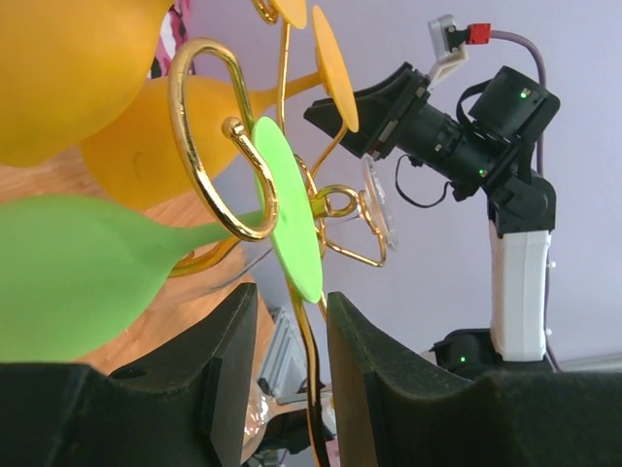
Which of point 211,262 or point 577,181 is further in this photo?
point 577,181

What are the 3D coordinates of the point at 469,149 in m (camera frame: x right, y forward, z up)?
(0.169, 0.457, 0.090)

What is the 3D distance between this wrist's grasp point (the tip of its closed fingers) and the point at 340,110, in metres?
0.13

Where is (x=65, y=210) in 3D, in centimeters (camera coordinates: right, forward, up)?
(-10.1, 16.7, 0.9)

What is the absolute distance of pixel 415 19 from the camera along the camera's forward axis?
2.266 feet

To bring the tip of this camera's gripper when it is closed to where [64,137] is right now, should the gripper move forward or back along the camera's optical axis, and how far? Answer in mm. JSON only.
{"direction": "forward", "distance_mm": 56}

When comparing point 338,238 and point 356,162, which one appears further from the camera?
point 338,238

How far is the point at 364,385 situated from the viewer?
0.07 m

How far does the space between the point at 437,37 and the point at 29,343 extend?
429 mm

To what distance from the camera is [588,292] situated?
837 mm

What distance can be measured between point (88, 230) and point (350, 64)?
0.66m

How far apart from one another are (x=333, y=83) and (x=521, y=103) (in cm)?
28.0

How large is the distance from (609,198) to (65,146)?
33.57 inches

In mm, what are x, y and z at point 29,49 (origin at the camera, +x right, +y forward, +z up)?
(-118, 169, 77)

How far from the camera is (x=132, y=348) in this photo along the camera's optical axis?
500mm

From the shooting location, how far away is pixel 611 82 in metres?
0.69

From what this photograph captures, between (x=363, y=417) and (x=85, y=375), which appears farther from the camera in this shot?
(x=363, y=417)

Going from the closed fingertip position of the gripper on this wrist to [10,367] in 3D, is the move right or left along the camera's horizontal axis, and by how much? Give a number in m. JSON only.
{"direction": "left", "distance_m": 0.017}

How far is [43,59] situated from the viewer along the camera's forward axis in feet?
0.56

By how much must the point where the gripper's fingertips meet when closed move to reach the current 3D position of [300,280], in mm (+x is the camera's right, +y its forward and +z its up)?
(4, 0, 3)

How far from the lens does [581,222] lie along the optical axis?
2.569 feet

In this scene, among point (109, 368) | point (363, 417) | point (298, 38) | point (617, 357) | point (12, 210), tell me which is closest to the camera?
point (363, 417)

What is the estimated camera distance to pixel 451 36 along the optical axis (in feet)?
1.36

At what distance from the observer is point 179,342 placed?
3.50 inches

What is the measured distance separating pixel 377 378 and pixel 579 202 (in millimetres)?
848

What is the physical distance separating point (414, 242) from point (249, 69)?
18.12 inches

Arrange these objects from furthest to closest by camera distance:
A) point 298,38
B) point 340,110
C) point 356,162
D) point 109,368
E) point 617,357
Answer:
point 617,357
point 356,162
point 298,38
point 109,368
point 340,110
